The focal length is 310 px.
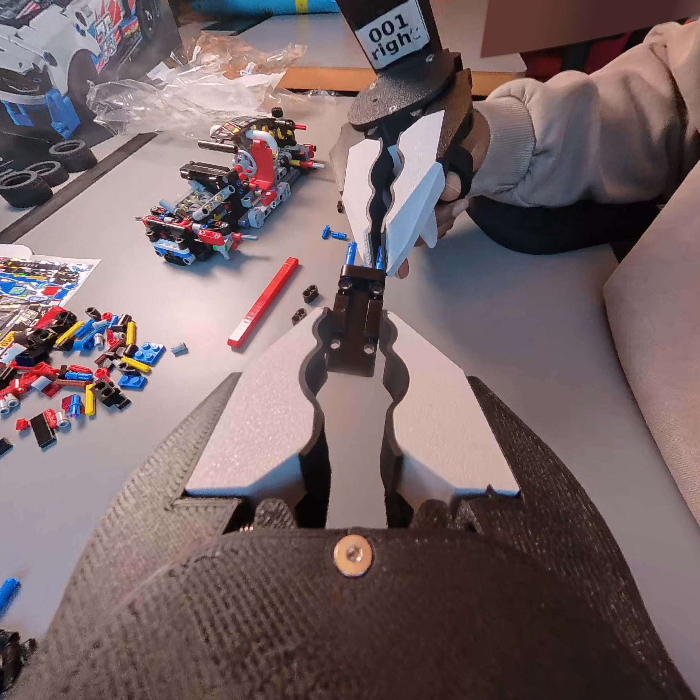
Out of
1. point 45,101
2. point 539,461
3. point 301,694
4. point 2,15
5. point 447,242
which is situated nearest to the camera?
point 301,694

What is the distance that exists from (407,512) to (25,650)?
17.7cm

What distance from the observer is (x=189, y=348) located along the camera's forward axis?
0.237 m

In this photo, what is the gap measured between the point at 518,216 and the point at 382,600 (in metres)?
0.336

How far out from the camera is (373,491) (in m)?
0.176

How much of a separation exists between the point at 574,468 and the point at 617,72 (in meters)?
0.332

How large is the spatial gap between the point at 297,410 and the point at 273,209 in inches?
12.62

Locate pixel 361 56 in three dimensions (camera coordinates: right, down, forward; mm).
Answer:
(21, -531, 548)

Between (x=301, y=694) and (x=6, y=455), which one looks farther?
(x=6, y=455)

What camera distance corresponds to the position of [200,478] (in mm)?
67

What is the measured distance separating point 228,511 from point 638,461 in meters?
0.226

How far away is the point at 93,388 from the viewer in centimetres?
21.0

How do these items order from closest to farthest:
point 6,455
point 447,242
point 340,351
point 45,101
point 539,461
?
point 539,461, point 340,351, point 6,455, point 447,242, point 45,101

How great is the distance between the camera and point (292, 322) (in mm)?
241

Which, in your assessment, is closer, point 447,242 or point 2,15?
point 447,242

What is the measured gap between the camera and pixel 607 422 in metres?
0.193

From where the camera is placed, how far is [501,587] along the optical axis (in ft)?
0.155

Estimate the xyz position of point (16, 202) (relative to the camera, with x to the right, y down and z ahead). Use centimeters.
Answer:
(-37.5, -16.7, 35.4)

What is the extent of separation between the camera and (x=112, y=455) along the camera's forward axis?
0.631 ft

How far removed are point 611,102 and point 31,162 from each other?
642 millimetres

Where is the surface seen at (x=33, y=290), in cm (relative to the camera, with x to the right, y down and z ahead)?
(-27.6, -5.3, 27.6)

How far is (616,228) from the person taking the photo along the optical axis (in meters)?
0.283
